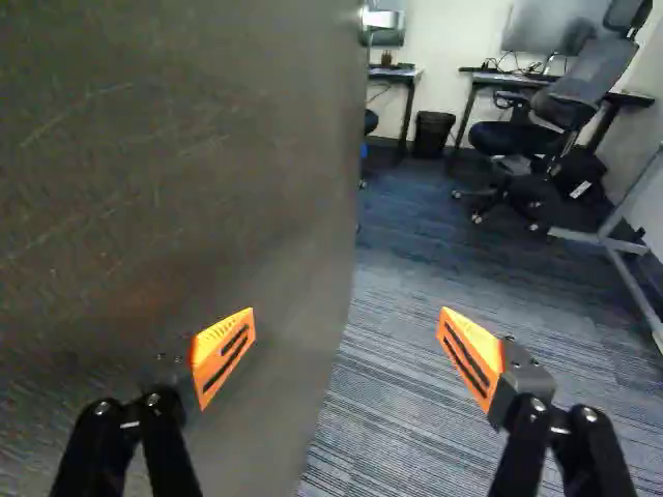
Measured from the camera, the black bin at (434, 135) is 8.0 feet away.
Of the office chair at (558, 104) and the silver handle at (380, 19), the one nearer the lens is the silver handle.
The direct distance between the black bin at (434, 135) and the office chair at (558, 104) works out to 4.1 feet.
The estimated width of the black bin at (434, 135) is 1.1 feet.
